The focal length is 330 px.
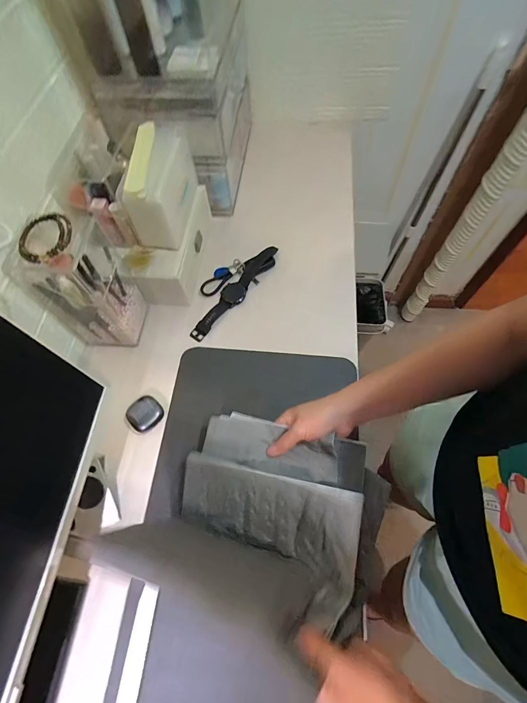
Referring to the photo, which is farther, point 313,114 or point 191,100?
point 313,114

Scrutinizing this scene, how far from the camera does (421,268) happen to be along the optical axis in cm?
126.4

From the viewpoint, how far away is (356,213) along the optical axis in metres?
1.041

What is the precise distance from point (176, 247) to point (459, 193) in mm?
903

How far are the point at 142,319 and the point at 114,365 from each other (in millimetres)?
98

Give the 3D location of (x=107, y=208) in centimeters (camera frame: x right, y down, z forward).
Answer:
(-24.0, -21.9, 50.7)

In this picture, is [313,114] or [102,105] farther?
[313,114]

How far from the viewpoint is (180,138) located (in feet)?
1.818

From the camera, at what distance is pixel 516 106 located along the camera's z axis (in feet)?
2.649

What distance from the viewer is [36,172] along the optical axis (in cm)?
46.5

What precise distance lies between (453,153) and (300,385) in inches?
30.25

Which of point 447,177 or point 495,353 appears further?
point 447,177

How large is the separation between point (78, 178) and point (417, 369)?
0.551 meters

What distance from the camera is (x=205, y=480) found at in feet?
1.417

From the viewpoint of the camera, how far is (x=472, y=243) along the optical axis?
1.052m

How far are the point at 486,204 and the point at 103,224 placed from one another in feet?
3.250

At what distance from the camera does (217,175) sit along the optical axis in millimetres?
628

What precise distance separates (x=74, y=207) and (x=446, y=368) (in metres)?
0.565

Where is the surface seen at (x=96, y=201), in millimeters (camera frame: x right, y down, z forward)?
(-259, -233, 511)

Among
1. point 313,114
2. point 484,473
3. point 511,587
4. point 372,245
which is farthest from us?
point 372,245

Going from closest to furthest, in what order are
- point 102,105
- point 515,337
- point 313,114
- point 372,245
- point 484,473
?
point 484,473 → point 515,337 → point 102,105 → point 313,114 → point 372,245

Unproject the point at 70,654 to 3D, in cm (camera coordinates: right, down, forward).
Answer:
(-24.9, 39.2, 42.6)

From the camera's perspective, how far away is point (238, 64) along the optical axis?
658 mm
